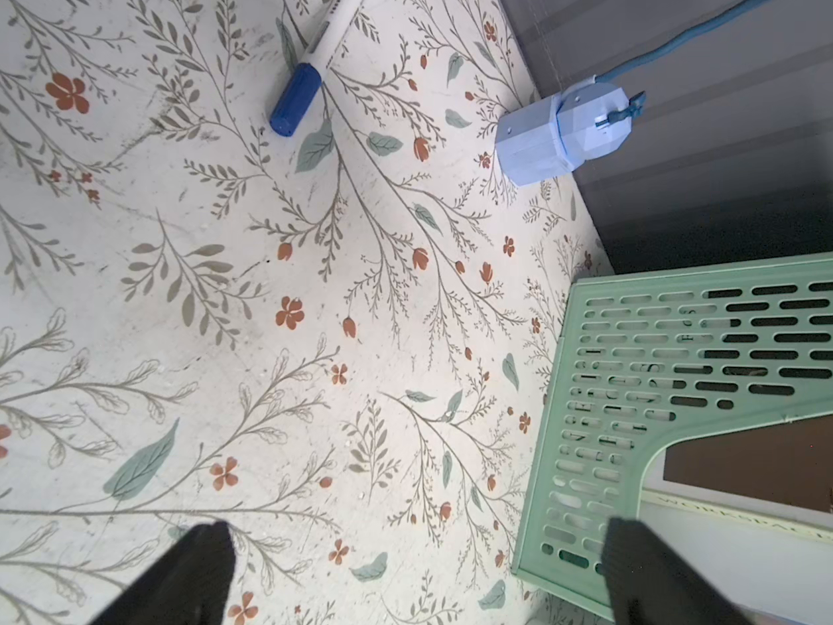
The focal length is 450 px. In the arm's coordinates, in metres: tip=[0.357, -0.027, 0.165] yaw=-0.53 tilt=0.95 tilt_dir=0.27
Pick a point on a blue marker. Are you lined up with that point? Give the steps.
Blue marker: pixel (327, 39)
Going straight down, the gripper lands at: (181, 451)
Gap right in the picture ≈ 0.054 m
Gap up in the picture ≈ 0.205 m
Picture right, in the arm's axes = (cos(yaw), sin(yaw)) = (cos(-0.53), sin(-0.53)) = (0.863, -0.506)
Picture up, in the arm's axes = (-sin(yaw), cos(yaw)) = (0.506, 0.863)
Move = gap right × picture right + gap up × picture up = 0.054 × (0.863, -0.506) + 0.205 × (0.506, 0.863) = (0.150, 0.150) m
New position = tip + move = (0.357, -0.027) + (0.150, 0.150) = (0.507, 0.123) m
Distance to move = √(0.150² + 0.150²) = 0.212 m
Lined up (within 0.02 m)? 0.212 ≥ 0.02, so no
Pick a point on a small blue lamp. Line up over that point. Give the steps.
Small blue lamp: pixel (560, 135)
Going straight down, the gripper lands at: (181, 451)
Gap right in the picture ≈ 0.239 m
Gap up in the picture ≈ 0.201 m
Picture right, in the arm's axes = (cos(yaw), sin(yaw)) = (cos(-0.53), sin(-0.53)) = (0.863, -0.506)
Picture up, in the arm's axes = (-sin(yaw), cos(yaw)) = (0.506, 0.863)
Move = gap right × picture right + gap up × picture up = 0.239 × (0.863, -0.506) + 0.201 × (0.506, 0.863) = (0.308, 0.053) m
New position = tip + move = (0.357, -0.027) + (0.308, 0.053) = (0.665, 0.026) m
Distance to move = √(0.308² + 0.053²) = 0.313 m
Lined up to begin with (within 0.02 m)? 0.313 ≥ 0.02, so no
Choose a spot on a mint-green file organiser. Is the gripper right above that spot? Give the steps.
Mint-green file organiser: pixel (740, 343)
Going straight down, the gripper lands at: (181, 451)
Gap right in the picture ≈ 0.328 m
Gap up in the picture ≈ 0.050 m
Picture right, in the arm's axes = (cos(yaw), sin(yaw)) = (cos(-0.53), sin(-0.53)) = (0.863, -0.506)
Picture up, in the arm's axes = (-sin(yaw), cos(yaw)) = (0.506, 0.863)
Move = gap right × picture right + gap up × picture up = 0.328 × (0.863, -0.506) + 0.050 × (0.506, 0.863) = (0.308, -0.123) m
New position = tip + move = (0.357, -0.027) + (0.308, -0.123) = (0.665, -0.150) m
Distance to move = √(0.308² + (-0.123)²) = 0.332 m
Lined up (within 0.02 m)? 0.332 ≥ 0.02, so no
